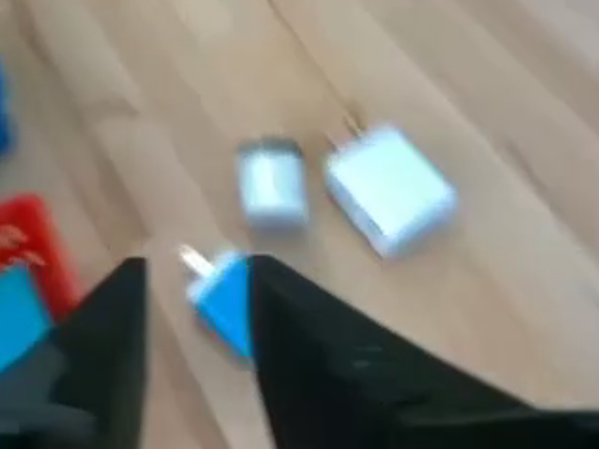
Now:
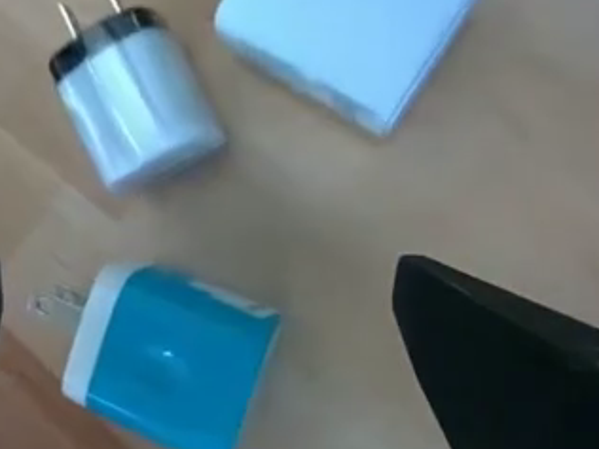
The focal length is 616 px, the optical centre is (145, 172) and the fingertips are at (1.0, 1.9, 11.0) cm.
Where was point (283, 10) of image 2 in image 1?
[361, 171]
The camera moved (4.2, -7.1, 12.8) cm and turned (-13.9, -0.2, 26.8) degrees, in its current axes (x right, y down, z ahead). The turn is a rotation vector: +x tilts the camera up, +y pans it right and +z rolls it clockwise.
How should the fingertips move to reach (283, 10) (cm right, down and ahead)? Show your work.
Match in image 1: (361, 171)
Lens distortion: small
Without the rotation = (361, 171) rotated by (13.9, 0.2, -26.8) degrees = (314, -81)
Shift in y = -81 - 10 = -91 px
Pixels from centre = -81 - 172 = -253 px
Depth = (focal length · move down - pixels from centre · move ahead) / shift = (616 · (-7.1) - (-253) · 12.8) / (-91) = (-4373.6 - (-3238.4)) / (-91) = -1135.2 / (-91) = 12.5 cm
Right of the camera = (x - centre x) · depth / focal length = (283 - 145) · 12.5 / 616 = 2.8 cm
Down from the camera = (y - centre y) · depth / focal length = (10 - 172) · 12.5 / 616 = -3.3 cm
From the fingertips = (right, down, depth) - fingertips = (2.8, -3.3, 12.5) - (1.0, 1.9, 11.0) = (1.8, -5.2, 1.5) cm
Between the fingers? no
